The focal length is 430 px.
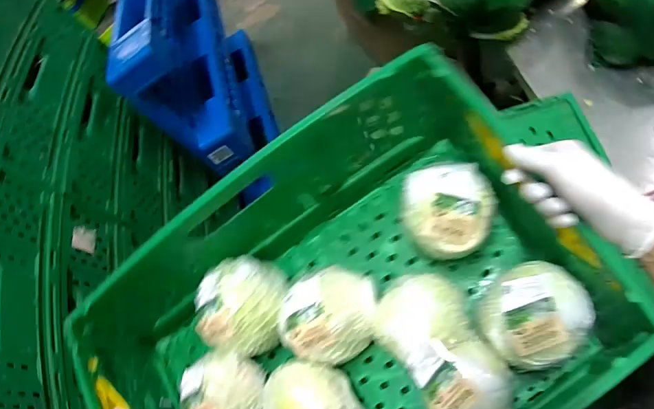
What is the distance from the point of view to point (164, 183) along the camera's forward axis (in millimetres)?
1285

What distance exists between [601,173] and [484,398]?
0.831 ft

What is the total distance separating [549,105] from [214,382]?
2.141 feet

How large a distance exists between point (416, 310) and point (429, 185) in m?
0.144

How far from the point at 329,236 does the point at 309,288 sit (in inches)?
6.23

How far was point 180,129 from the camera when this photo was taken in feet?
4.341

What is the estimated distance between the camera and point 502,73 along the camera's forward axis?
4.474 feet

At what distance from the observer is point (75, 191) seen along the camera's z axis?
34.77 inches

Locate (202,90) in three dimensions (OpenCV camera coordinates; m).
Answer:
(-0.432, -0.393, 1.370)

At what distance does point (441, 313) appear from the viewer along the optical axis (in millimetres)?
430

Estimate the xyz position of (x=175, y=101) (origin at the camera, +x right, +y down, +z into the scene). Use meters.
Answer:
(-0.514, -0.353, 1.333)

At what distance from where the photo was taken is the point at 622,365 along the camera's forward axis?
25.6cm

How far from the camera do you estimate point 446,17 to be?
2.637 feet

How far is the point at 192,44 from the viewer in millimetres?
1507

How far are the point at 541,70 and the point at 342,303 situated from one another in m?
0.701

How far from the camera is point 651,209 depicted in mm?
264

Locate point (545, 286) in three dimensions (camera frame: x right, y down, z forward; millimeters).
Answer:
(220, 80, 383)

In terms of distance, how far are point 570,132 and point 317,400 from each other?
1.799ft
